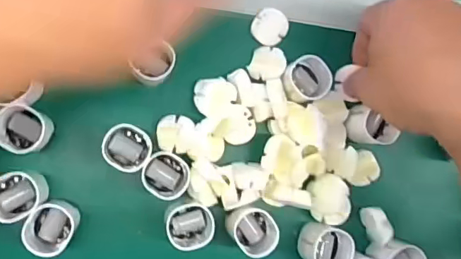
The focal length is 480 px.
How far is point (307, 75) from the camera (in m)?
0.329
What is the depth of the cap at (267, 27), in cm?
35.6
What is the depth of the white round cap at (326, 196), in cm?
34.4
